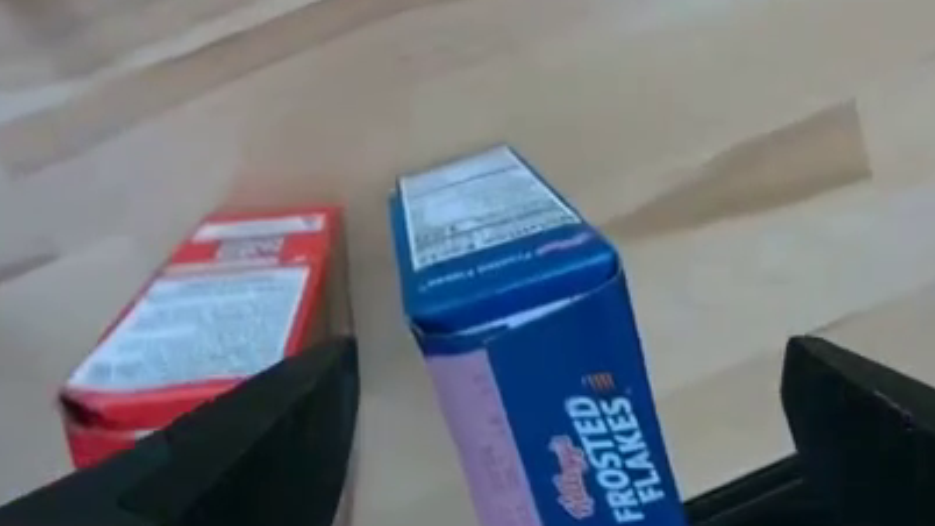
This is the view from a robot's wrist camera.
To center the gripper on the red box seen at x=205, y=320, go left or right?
left
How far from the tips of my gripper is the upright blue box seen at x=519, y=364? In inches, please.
1.1
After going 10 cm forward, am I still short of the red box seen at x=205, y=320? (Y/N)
N
